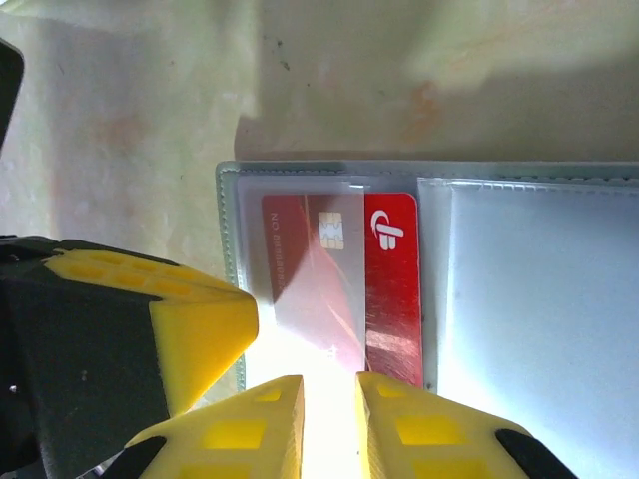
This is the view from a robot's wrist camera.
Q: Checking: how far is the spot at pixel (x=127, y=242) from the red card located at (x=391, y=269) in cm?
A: Close to 18.4 cm.
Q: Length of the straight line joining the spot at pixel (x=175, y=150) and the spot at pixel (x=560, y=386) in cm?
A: Around 16.7 cm.
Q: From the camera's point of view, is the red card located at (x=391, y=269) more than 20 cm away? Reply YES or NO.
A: NO.
